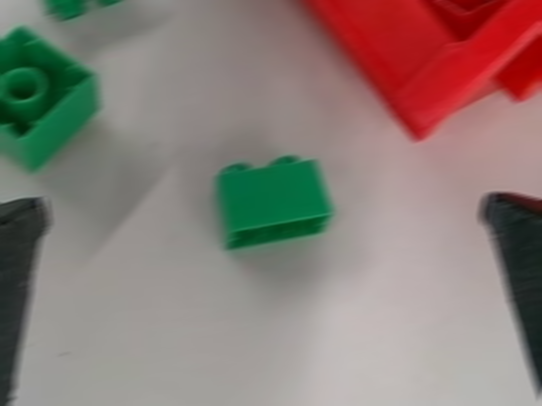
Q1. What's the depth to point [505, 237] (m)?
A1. 0.101

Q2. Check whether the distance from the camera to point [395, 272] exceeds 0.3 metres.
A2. No.

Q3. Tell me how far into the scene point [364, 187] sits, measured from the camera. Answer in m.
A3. 0.213

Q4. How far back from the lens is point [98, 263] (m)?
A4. 0.191

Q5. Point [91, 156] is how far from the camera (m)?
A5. 0.207

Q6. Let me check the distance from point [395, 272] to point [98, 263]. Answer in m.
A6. 0.090

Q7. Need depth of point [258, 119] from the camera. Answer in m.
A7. 0.220

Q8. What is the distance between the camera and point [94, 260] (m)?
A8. 0.192

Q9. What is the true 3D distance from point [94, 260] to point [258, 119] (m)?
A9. 0.073

